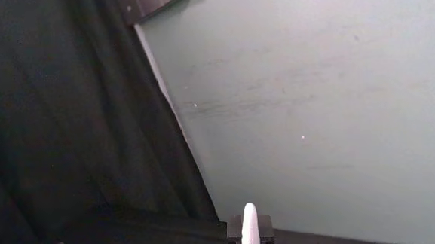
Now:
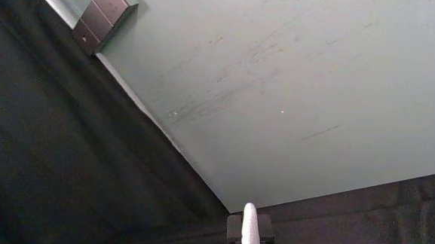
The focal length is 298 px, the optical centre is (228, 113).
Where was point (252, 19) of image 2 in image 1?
[305, 43]
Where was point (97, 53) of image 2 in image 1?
[136, 25]
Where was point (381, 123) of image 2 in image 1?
[393, 177]
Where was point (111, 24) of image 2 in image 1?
[161, 3]
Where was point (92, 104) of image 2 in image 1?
[117, 72]
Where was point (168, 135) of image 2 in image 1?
[180, 123]
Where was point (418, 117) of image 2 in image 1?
[431, 182]
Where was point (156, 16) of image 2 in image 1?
[209, 9]
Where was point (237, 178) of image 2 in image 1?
[235, 184]
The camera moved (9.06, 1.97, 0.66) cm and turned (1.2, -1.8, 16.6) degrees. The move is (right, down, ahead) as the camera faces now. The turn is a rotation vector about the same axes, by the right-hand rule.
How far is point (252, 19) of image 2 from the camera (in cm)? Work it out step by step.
Match in image 1: (305, 43)
Lens distortion: small
Without the rotation = (305, 43) rotated by (-1.2, 1.8, -16.6) degrees = (292, 29)
Disparity in x = 292 − 252 = 40 px
Pixels from centre = 292 − 228 = 64 px
Depth = (focal length × move right − pixels from centre × move ahead) / disparity = (298 × 9.06 − 64 × 0.66) / 40 = (2699.88 − 42.24) / 40 = 2657.64 / 40 = 66.4 cm
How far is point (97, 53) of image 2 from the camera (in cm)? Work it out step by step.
Match in image 1: (136, 25)
Lens distortion: small
Without the rotation = (136, 25) rotated by (-1.2, 1.8, -16.6) degrees = (126, 61)
Disparity in x = 126 − 97 = 29 px
Pixels from centre = 126 − 228 = -102 px
Depth = (focal length × move right − pixels from centre × move ahead) / disparity = (298 × 9.06 − (-102) × 0.66) / 29 = (2699.88 − (-67.32)) / 29 = 2767.2 / 29 = 95.4 cm
